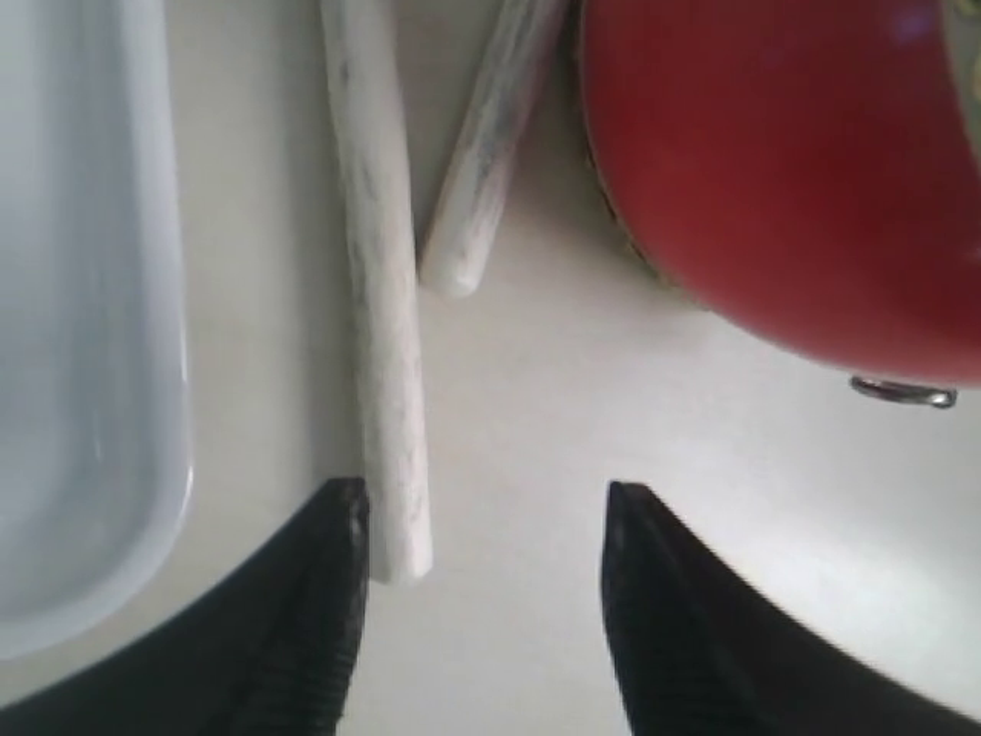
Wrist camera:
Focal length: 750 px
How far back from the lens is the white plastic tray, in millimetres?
140 mm
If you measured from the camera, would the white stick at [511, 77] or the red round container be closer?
the red round container
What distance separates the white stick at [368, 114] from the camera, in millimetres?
151 mm
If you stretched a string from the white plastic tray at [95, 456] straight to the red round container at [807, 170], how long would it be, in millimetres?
132 mm
